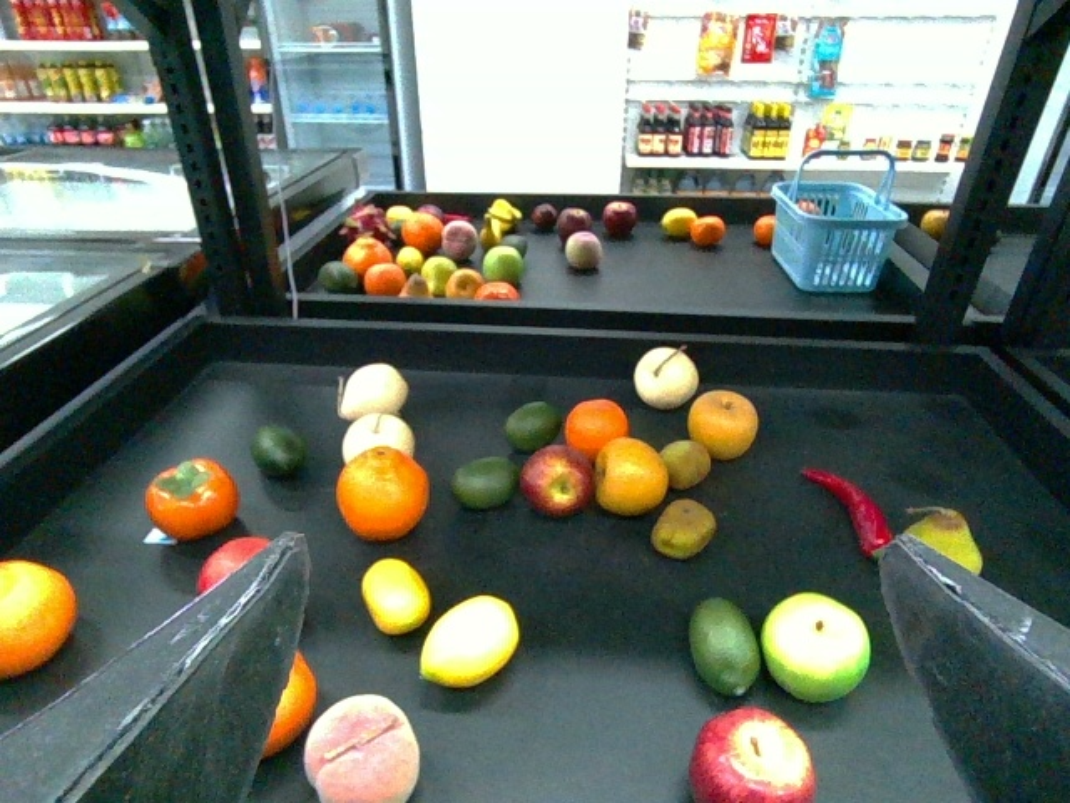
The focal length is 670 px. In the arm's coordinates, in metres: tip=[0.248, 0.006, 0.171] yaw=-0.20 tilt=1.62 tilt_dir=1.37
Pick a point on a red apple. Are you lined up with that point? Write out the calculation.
Red apple: at (749, 760)
Spot straight below the gripper: below the image
Offset right in the image ≈ 0.127 m
Offset up in the image ≈ 0.213 m
Image right, in the arm's axes = (cos(yaw), sin(yaw)) = (cos(-0.20), sin(-0.20)) = (0.980, -0.199)
Image up, in the arm's axes = (-sin(yaw), cos(yaw)) = (0.199, 0.980)
Move = offset right × image right + offset up × image up = 0.127 × (0.980, -0.199) + 0.213 × (0.199, 0.980) = (0.167, 0.183) m
New position = tip + move = (0.248, 0.006) + (0.167, 0.183) = (0.415, 0.189) m
Distance to move = √(0.167² + 0.183²) = 0.248 m
Lined up (within 0.02 m)? 0.248 ≥ 0.02, so no
